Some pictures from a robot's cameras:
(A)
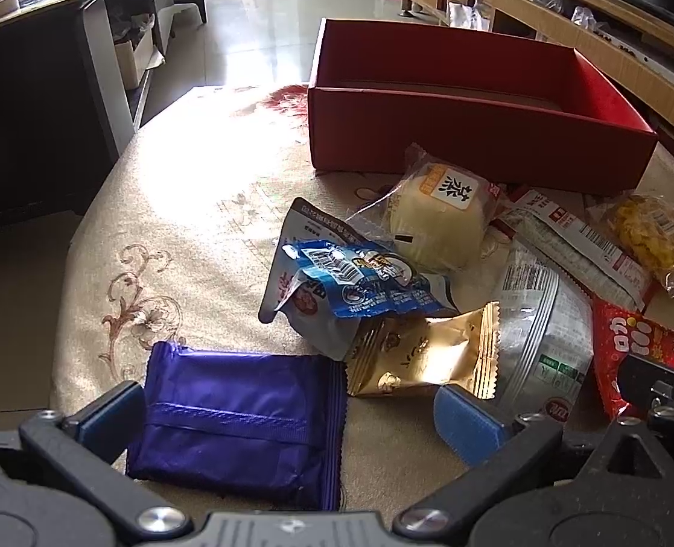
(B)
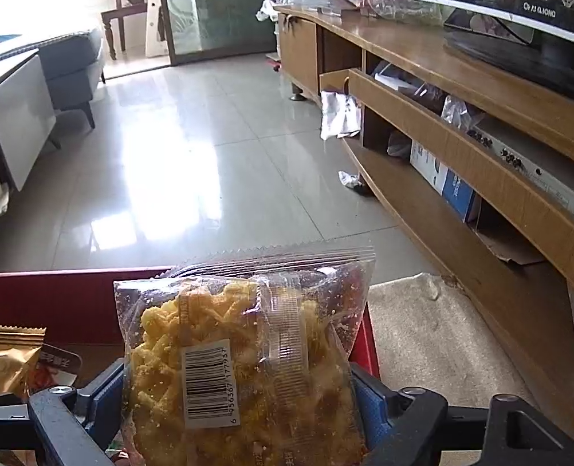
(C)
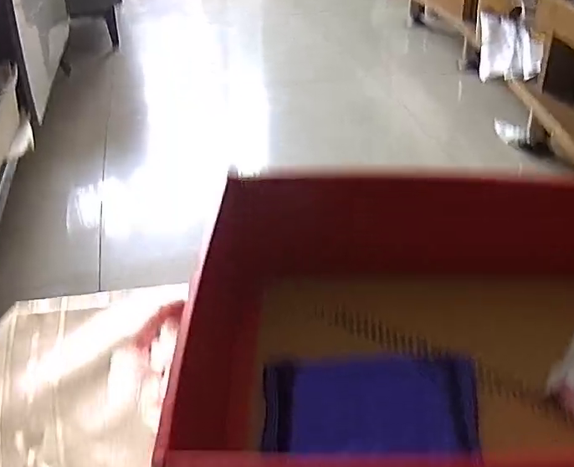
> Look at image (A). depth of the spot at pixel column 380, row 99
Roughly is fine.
~11 inches.
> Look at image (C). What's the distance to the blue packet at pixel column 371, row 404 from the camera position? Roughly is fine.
~11 inches.
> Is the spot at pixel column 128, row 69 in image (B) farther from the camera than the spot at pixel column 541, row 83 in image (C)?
Yes.
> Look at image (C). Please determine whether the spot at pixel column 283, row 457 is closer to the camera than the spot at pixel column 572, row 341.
Yes.
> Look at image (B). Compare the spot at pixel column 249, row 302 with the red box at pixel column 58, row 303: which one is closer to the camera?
The spot at pixel column 249, row 302.
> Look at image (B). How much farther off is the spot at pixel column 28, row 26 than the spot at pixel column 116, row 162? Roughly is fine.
~57 inches.
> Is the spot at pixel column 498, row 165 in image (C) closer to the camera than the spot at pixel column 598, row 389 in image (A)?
No.
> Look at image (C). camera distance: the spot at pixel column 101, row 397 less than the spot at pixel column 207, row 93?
Yes.
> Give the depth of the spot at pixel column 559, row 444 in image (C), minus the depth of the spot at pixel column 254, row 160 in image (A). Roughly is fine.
-3 inches.
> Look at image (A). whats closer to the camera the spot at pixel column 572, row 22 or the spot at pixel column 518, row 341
The spot at pixel column 518, row 341.
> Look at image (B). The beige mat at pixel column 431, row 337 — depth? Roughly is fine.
~12 inches.
